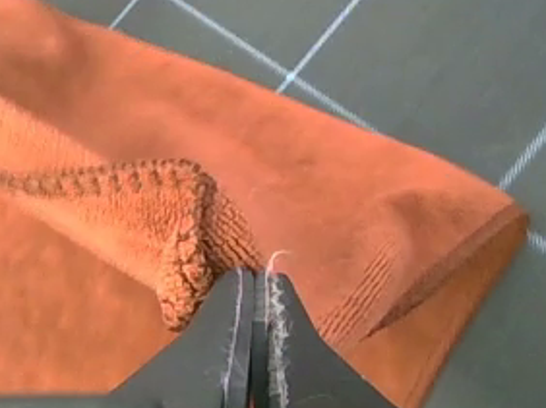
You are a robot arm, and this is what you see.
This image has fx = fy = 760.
i need the depth for the surface at column 477, row 209
A) 49 centimeters
B) 17 centimeters
C) 10 centimeters
D) 29 centimeters

D

i need the depth for the surface at column 347, row 35
A) 20 centimeters
B) 35 centimeters
C) 113 centimeters
D) 63 centimeters

B

i need the depth for the surface at column 475, row 78
A) 32 centimeters
B) 17 centimeters

A

i need the depth for the surface at column 428, row 157
A) 31 centimeters
B) 228 centimeters
C) 60 centimeters
D) 117 centimeters

A

i need the depth for the surface at column 395, row 391
A) 29 centimeters
B) 18 centimeters

A

